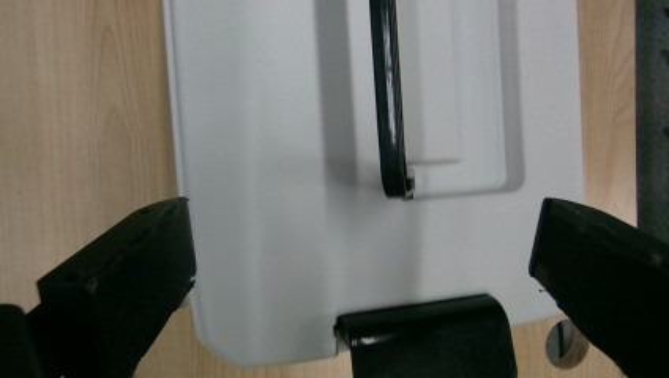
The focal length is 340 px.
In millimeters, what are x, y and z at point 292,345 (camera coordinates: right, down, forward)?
(-16, 61, 133)

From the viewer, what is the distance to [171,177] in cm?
25.8

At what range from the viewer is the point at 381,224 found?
0.138 metres

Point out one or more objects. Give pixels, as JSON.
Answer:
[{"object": "thin black carry handle", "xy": [390, 103]}]

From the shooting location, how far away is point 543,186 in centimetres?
15.3

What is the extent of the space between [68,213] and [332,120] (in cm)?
22.5

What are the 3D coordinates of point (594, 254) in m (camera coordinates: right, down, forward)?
(0.053, 0.013, 0.070)

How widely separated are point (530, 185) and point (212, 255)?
13.8 cm

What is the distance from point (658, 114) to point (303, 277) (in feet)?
4.874

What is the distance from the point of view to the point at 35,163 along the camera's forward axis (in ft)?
0.788

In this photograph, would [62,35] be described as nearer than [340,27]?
No

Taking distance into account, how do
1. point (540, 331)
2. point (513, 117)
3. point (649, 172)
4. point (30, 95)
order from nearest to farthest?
point (513, 117)
point (30, 95)
point (540, 331)
point (649, 172)

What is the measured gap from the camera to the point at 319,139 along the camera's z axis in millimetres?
133

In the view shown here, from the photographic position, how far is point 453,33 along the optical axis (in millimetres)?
146

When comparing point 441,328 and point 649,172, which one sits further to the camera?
point 649,172

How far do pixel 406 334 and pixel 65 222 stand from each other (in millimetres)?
251

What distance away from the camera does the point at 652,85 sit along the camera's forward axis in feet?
3.641

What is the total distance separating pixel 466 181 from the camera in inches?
5.83
